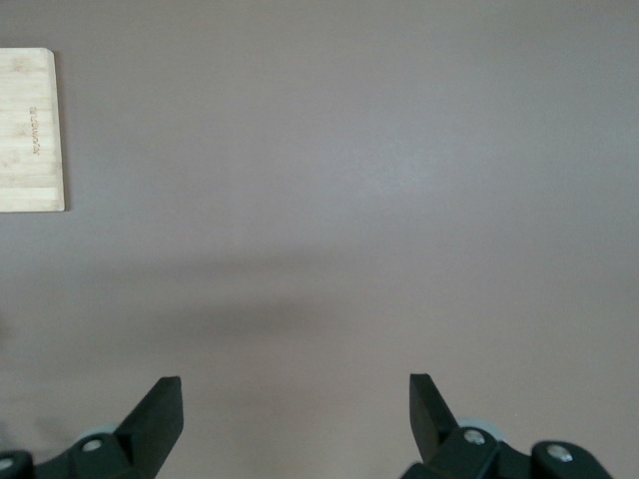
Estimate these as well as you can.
How far into the scene is the rectangular bamboo cutting board at (32, 129), counting from the camera?
1. 0.571m
2. 0.801m

1.

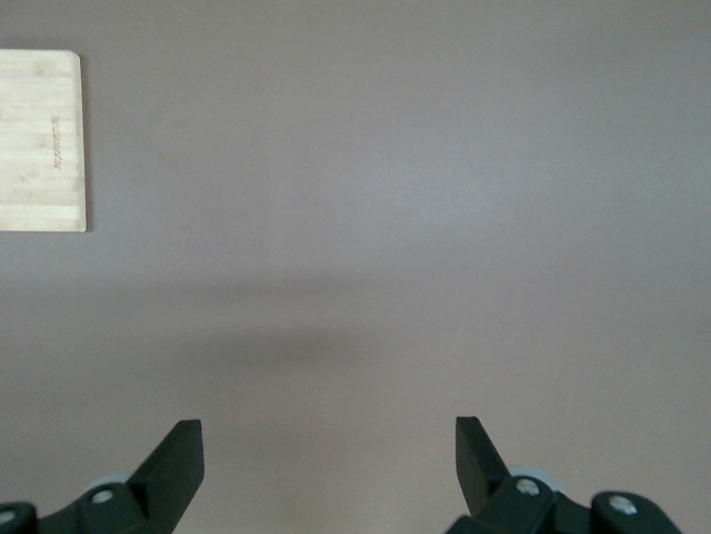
How far into the scene is the board at (39, 139), counting from the camera?
1. 0.574m
2. 0.404m

1.

